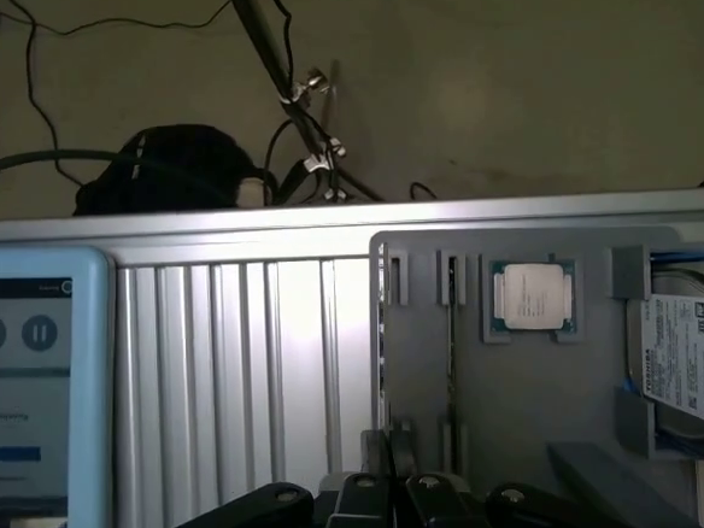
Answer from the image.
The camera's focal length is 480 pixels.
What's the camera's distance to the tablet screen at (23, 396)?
Depth: 305 mm.
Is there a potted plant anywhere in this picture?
No, there is no potted plant in view.
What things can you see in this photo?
I can see a light blue framed screen, a ribbed metal surface, a grey holder with a processor chip and a Toshiba drive, black gripper parts, cables, a metal stand and a black bag-like item on the floor.
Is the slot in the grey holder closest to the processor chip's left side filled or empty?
It is filled, with a thin dark item standing in it.
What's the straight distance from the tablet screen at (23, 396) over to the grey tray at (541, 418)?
Around 342 mm.
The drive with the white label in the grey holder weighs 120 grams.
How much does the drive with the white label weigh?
120 grams
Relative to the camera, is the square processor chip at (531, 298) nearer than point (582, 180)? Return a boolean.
true
